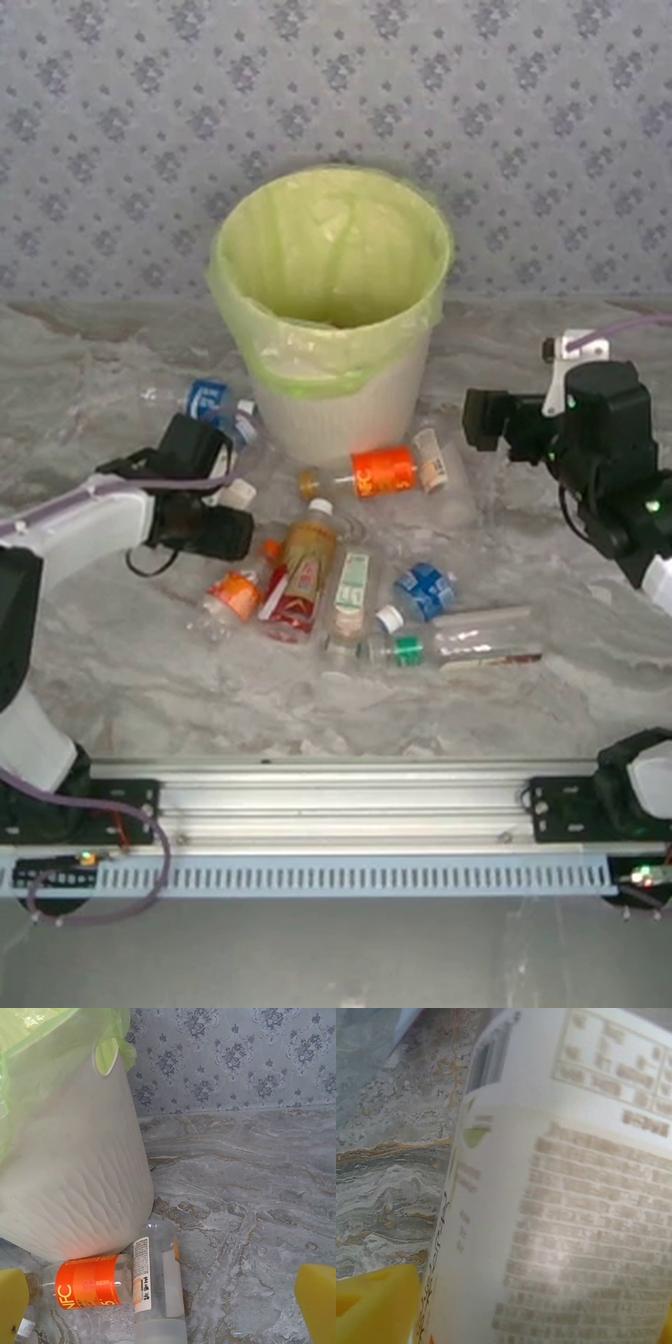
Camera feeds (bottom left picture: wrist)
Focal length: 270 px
Prompt: lateral offset of the orange-label bottle at column 91, row 1283 from the gripper fingers (centimetres)?
Response: left 7.7

Prompt: How big a vertical shift, in the tool frame, aims the gripper at the orange-label bottle at column 91, row 1283 (centimetres)?
Response: down 17.1

Prompt: I need the approach-axis distance from the fingertips to the orange-label bottle at column 91, row 1283. [centimetres]
Response: 16.1

